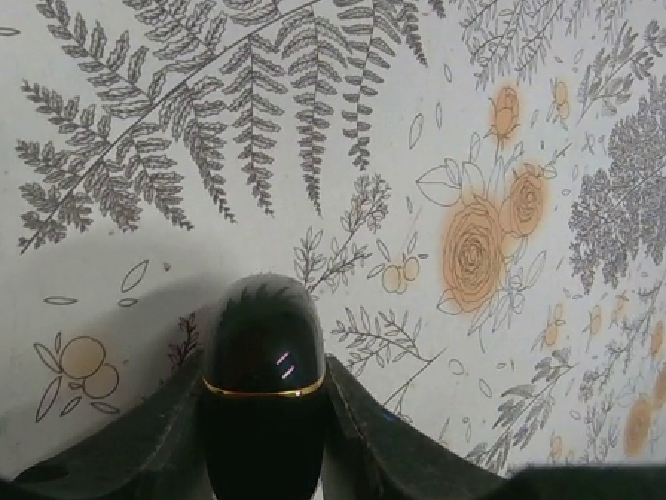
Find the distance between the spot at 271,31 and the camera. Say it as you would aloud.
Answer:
sixteen centimetres
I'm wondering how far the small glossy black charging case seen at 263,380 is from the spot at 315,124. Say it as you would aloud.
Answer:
nine centimetres
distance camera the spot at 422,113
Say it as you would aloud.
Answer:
twenty centimetres
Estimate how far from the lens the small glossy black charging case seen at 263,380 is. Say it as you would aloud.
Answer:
eleven centimetres
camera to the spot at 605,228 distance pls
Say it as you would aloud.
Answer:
thirty-one centimetres
